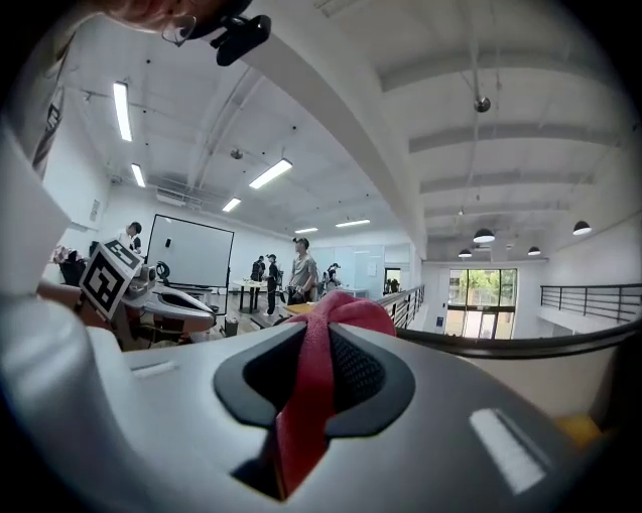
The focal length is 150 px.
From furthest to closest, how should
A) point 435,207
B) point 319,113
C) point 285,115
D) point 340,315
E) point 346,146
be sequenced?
point 435,207 > point 285,115 > point 346,146 > point 319,113 > point 340,315

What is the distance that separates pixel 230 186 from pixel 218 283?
3566 mm

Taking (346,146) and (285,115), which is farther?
(285,115)

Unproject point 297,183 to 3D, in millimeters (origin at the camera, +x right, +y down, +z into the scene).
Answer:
(-672, -2101, 4110)

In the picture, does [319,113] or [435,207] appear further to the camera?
[435,207]

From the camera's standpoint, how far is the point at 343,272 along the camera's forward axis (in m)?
5.828

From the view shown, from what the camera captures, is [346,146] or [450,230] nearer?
[346,146]

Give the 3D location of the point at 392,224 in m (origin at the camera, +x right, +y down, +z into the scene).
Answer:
(2.657, -1.186, 5.266)

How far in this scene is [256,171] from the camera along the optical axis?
353.9cm

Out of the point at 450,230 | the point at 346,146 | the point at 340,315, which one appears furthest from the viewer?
the point at 450,230

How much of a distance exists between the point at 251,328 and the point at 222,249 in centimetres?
161.3

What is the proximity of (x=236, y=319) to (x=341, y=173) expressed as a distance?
3.916 m

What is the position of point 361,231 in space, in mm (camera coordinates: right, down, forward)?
(1578, -983, 5785)

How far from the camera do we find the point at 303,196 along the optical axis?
4.783m

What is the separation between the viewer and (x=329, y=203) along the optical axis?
16.943ft

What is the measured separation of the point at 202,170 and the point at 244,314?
3826 mm

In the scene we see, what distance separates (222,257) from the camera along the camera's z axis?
213.6cm

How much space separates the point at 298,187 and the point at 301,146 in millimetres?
1627

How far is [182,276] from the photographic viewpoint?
169.8 cm

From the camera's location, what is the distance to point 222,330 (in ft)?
7.306

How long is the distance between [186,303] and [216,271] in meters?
2.321

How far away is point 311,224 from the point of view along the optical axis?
21.996 feet

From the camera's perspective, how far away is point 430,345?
428 millimetres
